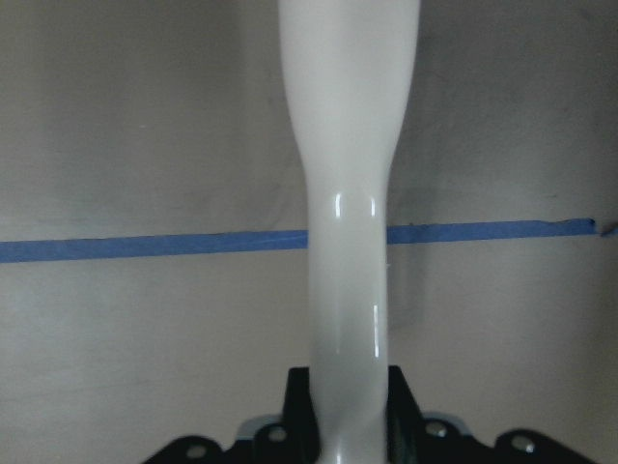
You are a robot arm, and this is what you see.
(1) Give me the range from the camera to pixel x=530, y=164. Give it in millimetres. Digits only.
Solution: 245
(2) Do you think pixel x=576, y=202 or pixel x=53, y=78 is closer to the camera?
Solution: pixel x=53, y=78
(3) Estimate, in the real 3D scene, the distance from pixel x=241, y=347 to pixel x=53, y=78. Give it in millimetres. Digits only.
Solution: 154
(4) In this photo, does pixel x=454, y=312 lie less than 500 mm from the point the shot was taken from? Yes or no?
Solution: Yes
